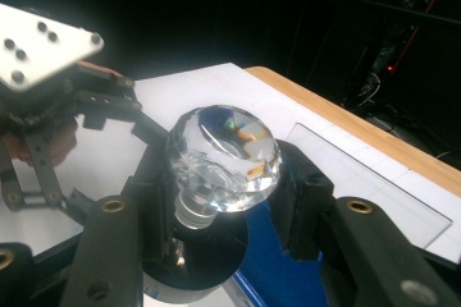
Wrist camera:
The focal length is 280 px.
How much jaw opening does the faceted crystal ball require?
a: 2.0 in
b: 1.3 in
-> b: 1.3 in
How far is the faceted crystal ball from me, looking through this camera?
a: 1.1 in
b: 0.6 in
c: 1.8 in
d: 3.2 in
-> d: 3.2 in
